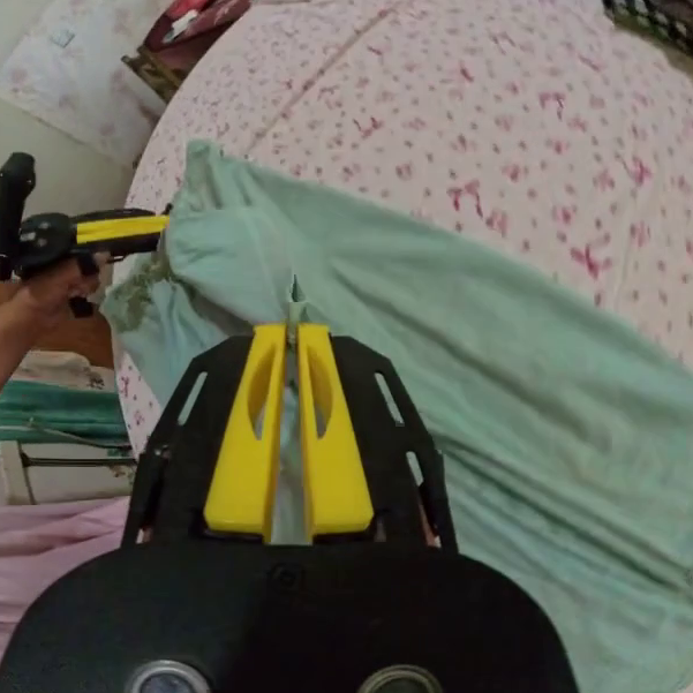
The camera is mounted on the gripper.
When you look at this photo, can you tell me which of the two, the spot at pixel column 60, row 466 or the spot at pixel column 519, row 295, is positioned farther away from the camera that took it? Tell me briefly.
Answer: Looks like the spot at pixel column 60, row 466.
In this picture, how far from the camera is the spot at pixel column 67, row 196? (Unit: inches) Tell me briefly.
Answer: Roughly 44.6 in from the viewpoint.
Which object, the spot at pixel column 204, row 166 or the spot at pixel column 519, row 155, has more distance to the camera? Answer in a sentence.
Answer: The spot at pixel column 204, row 166, it's more distant.
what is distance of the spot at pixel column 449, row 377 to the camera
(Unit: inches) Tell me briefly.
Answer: Somewhere near 7.5 in.
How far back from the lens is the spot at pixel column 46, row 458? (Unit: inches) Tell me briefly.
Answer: About 17.6 in from the camera.
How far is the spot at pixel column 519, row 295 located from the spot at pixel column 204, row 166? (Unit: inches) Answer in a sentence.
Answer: The distance is about 14.1 in.
